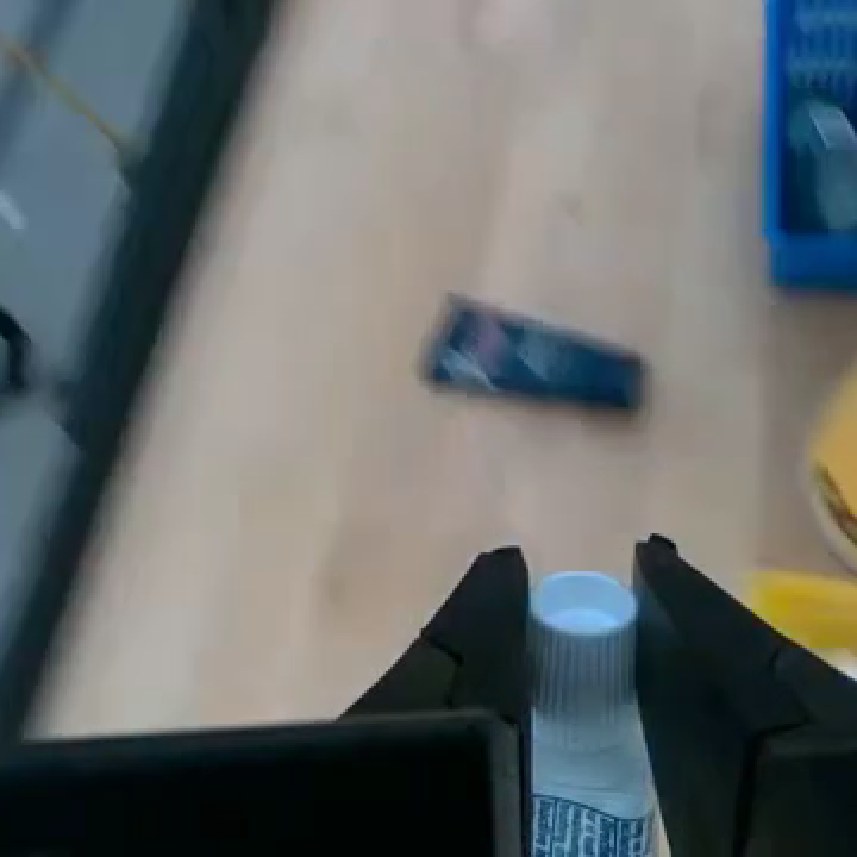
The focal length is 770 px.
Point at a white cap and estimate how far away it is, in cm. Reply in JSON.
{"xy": [582, 598], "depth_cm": 9.2}
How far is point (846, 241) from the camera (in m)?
0.32
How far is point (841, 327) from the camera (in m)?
0.36
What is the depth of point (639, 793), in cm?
9.5
